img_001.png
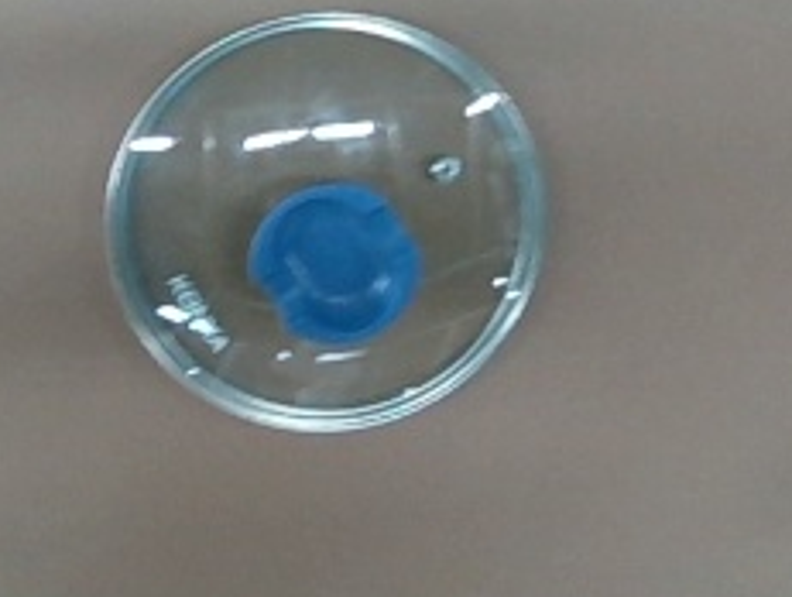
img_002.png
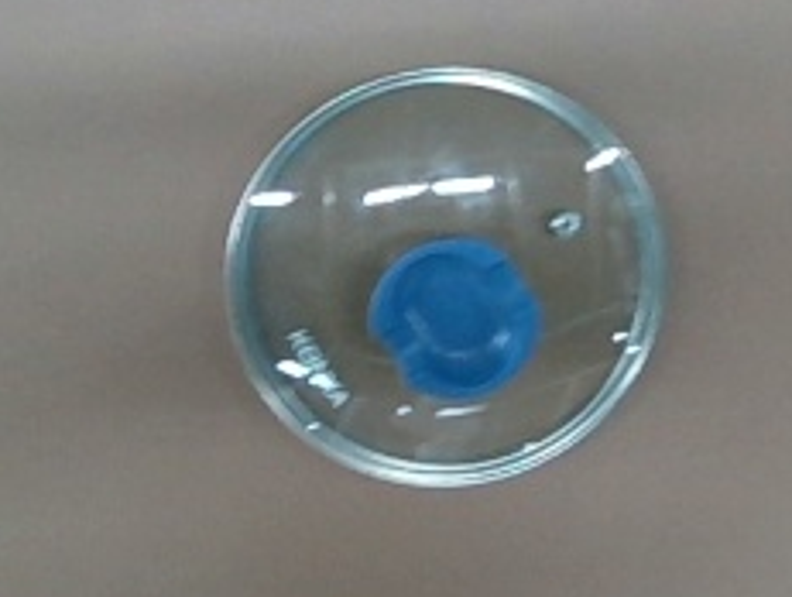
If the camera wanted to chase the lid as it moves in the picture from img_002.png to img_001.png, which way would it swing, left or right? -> Left.
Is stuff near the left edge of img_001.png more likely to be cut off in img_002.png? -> No.
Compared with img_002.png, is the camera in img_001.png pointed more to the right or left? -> Right.
